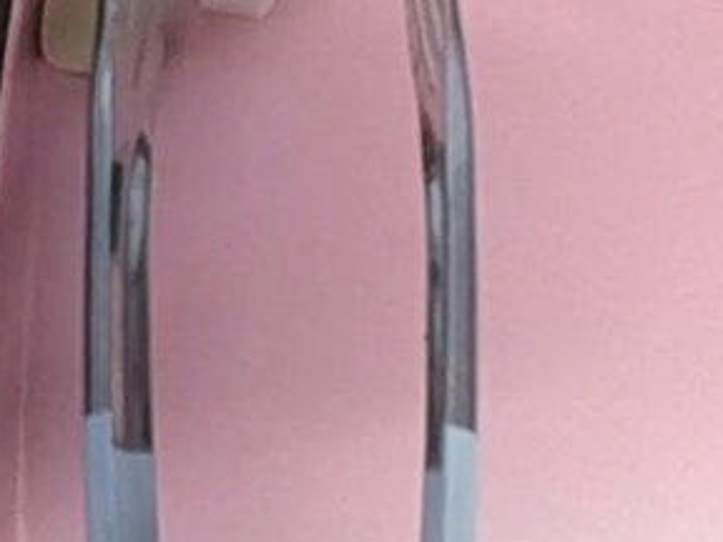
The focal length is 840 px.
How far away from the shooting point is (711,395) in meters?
0.195

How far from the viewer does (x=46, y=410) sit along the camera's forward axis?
17.9cm

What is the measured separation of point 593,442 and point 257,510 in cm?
8.0

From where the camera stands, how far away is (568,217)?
0.635 feet

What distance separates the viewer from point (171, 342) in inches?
7.22

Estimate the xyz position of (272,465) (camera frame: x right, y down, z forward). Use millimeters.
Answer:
(-20, 43, 184)

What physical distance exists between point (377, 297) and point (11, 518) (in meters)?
0.098

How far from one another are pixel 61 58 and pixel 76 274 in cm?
4.9

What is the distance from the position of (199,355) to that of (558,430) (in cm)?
8.4

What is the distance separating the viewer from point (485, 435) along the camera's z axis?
0.189 metres

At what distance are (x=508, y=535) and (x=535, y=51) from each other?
0.373ft

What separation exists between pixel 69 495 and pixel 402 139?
111 mm

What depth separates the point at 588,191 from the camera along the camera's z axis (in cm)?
19.4

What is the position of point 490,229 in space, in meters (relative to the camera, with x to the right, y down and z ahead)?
(0.030, -0.009, 0.191)

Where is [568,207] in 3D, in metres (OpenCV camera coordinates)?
(0.048, -0.015, 0.194)

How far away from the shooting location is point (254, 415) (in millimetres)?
184

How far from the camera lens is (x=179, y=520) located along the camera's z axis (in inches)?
7.13

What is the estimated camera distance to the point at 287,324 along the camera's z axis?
186 millimetres
